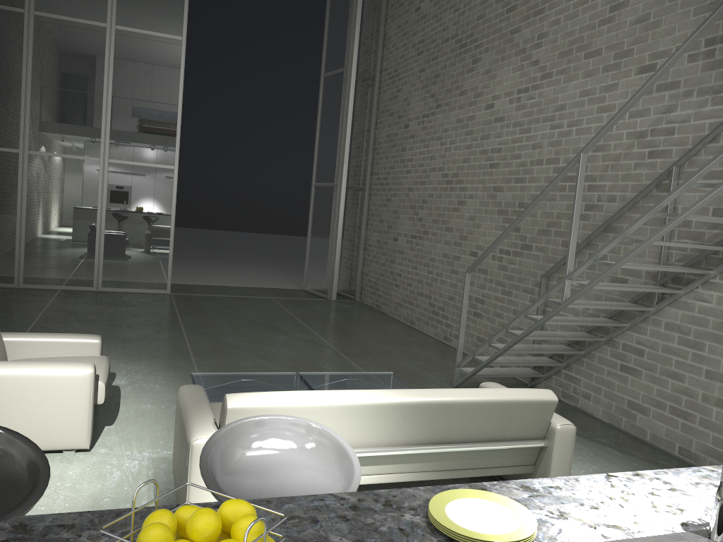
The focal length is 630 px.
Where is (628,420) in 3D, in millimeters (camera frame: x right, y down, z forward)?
(2172, 1214, 5088)

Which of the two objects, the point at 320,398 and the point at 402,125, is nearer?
the point at 320,398

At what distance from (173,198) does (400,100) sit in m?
3.91

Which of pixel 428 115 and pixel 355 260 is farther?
pixel 355 260

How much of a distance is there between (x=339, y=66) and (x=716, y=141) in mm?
7535

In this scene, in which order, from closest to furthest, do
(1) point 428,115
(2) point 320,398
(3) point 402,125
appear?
(2) point 320,398 < (1) point 428,115 < (3) point 402,125

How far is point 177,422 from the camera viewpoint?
330cm

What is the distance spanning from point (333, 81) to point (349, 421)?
9003mm

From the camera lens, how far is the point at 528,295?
646 cm

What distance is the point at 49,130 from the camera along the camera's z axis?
9.19m

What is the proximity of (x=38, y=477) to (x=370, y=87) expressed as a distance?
10.1 meters

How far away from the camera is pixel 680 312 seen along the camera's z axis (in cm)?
467

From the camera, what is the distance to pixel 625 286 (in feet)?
14.7

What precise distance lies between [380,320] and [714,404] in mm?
5506

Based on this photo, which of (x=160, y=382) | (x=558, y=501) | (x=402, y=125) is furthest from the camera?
(x=402, y=125)

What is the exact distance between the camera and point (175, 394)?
5.02m

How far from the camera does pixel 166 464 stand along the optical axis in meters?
3.72

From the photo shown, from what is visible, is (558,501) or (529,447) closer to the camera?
(558,501)

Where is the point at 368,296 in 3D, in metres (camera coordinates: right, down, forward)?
(0.12, 0.43, 10.82)

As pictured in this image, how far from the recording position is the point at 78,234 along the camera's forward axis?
31.2 feet

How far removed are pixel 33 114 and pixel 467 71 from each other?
622 centimetres

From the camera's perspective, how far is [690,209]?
3520mm

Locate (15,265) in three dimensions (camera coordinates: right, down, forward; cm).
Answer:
(-510, -8, 925)
